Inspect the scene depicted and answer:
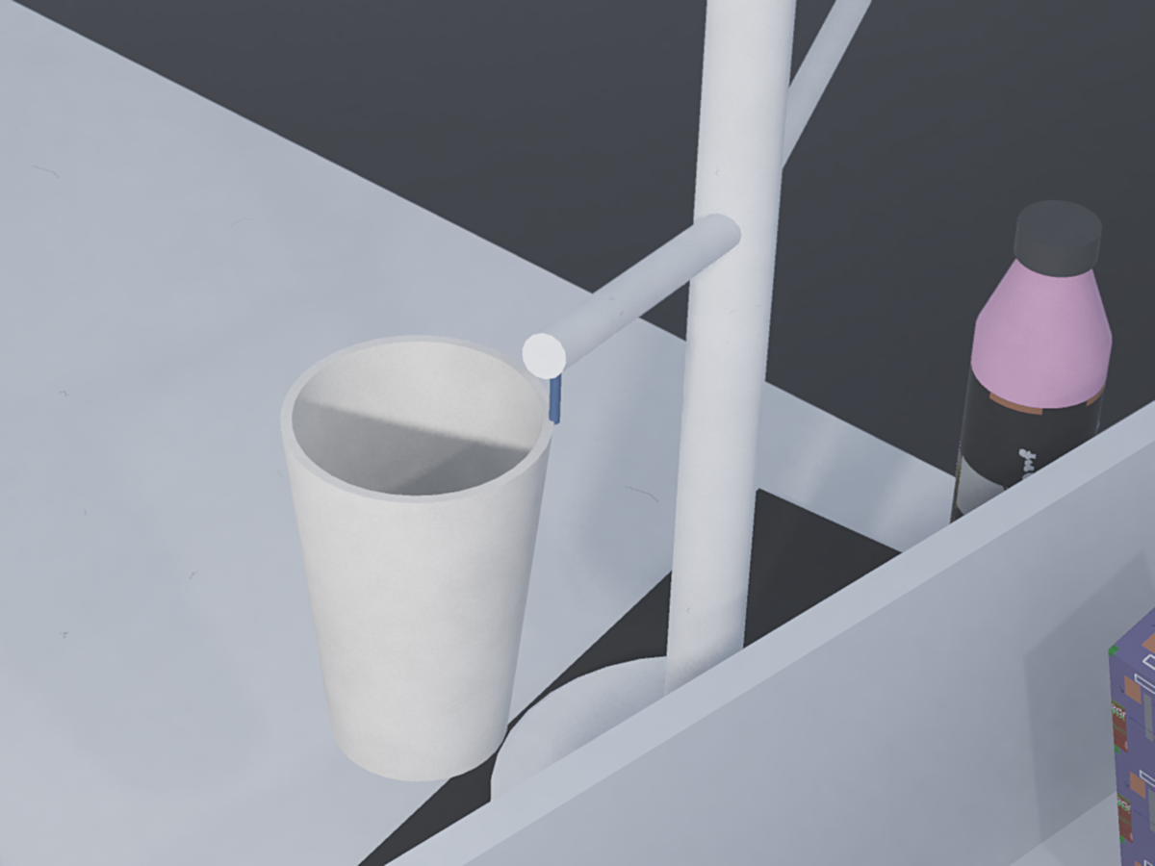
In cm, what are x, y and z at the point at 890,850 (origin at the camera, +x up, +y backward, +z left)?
(-13.6, -102.5, -10.2)

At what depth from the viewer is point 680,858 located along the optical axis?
3.064 feet

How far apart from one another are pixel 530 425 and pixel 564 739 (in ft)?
0.91

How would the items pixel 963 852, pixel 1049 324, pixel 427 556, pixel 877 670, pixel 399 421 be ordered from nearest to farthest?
pixel 427 556 < pixel 399 421 < pixel 877 670 < pixel 963 852 < pixel 1049 324

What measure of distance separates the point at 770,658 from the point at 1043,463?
0.888ft

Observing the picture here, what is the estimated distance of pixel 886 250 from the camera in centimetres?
262.6

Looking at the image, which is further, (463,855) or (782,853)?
(782,853)

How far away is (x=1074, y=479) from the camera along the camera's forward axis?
994 millimetres

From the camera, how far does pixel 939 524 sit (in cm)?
124.6

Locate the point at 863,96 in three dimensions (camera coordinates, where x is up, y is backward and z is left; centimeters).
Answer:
(30.0, -281.5, -25.6)

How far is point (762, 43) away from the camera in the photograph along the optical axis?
90.2 centimetres

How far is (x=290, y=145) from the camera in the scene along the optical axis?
1447mm

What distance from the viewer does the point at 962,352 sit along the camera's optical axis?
2.52m

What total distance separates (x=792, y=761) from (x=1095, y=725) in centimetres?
17.5

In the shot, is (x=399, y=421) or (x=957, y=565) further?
(x=957, y=565)

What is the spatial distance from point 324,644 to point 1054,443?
375mm

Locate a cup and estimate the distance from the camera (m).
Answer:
(418, 560), 0.836 m

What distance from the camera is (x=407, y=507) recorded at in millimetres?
822
